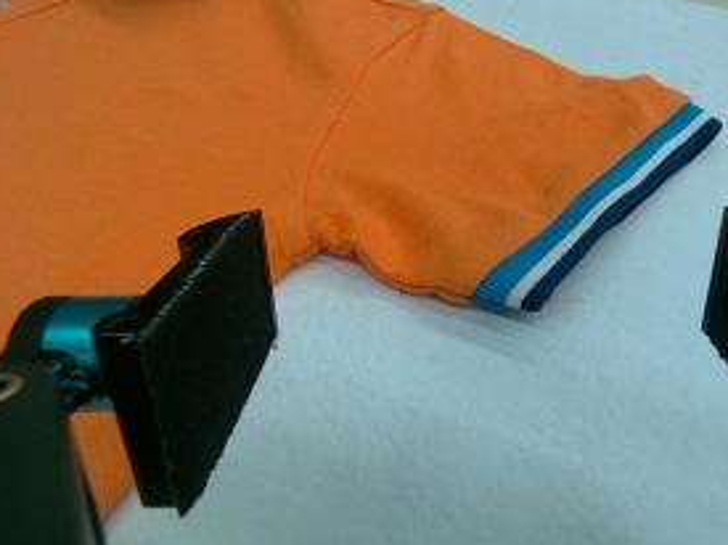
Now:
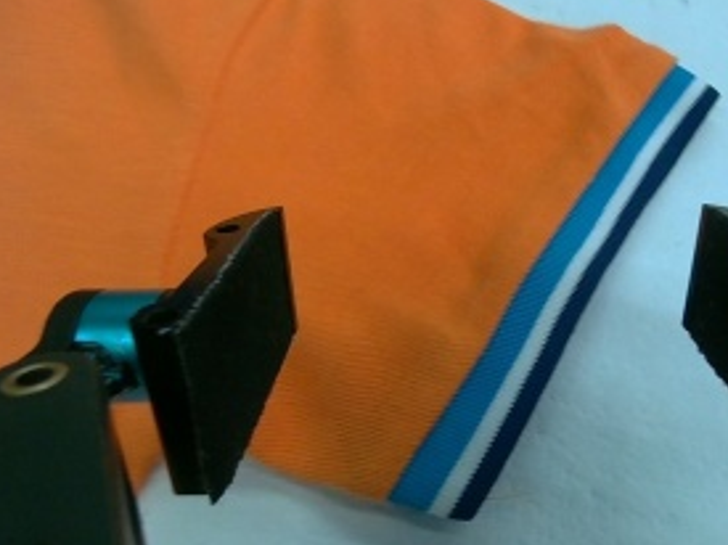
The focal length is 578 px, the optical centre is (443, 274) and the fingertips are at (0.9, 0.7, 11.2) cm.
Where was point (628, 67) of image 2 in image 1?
[657, 98]
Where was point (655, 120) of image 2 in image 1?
[675, 129]
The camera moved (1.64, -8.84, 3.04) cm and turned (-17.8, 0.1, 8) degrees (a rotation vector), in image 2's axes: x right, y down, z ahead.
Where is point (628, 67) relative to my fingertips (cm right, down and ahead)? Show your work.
Match in image 1: (657, 98)
Lens distortion: small
Corrected for the turn = (657, 98) rotated by (17.8, -0.1, -8) degrees = (648, -162)
Shift in y = -162 − 67 = -229 px
Pixels from centre = -162 − 274 = -436 px
Depth = (focal length × move down − pixels from centre × move ahead) ÷ shift = (578 × (-8.84) − (-436) × 3.04) ÷ (-229) = (-5109.52 − (-1325.44)) ÷ (-229) = -3784.08 ÷ (-229) = 16.5 cm
Right of the camera = (x − centre x) × depth ÷ focal length = (628 − 443) × 16.5 ÷ 578 = 5.3 cm
Down from the camera = (y − centre y) × depth ÷ focal length = (67 − 274) × 16.5 ÷ 578 = -5.9 cm
From the fingertips = (right, down, depth) − fingertips = (5.3, -5.9, 16.5) − (0.9, 0.7, 11.2) = (4.4, -6.6, 5.3) cm
Between the fingers? no
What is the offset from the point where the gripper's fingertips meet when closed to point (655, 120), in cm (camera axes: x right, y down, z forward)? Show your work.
Match in image 1: (675, 129)
Lens distortion: small
Corrected for the turn = (675, 129) rotated by (17.8, -0.1, -8) degrees = (669, -123)
Shift in y = -123 − 120 = -243 px
Pixels from centre = -123 − 274 = -397 px
Depth = (focal length × move down − pixels from centre × move ahead) ÷ shift = (578 × (-8.84) − (-397) × 3.04) ÷ (-243) = (-5109.52 − (-1206.88)) ÷ (-243) = -3902.64 ÷ (-243) = 16.1 cm
Right of the camera = (x − centre x) × depth ÷ focal length = (655 − 443) × 16.1 ÷ 578 = 5.9 cm
Down from the camera = (y − centre y) × depth ÷ focal length = (120 − 274) × 16.1 ÷ 578 = -4.3 cm
From the fingertips = (right, down, depth) − fingertips = (5.9, -4.3, 16.1) − (0.9, 0.7, 11.2) = (5.0, -5.0, 4.9) cm
Between the fingers? no
